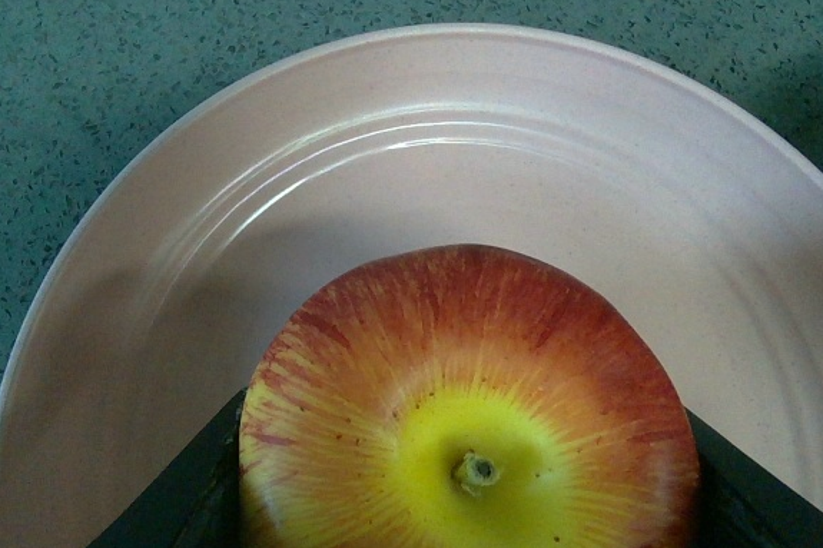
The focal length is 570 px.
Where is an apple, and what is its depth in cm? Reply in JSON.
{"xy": [465, 439], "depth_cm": 7.3}
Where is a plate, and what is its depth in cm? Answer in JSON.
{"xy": [557, 148], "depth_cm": 15.3}
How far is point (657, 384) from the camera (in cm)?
7.6
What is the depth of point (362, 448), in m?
0.072
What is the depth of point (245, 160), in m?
0.145
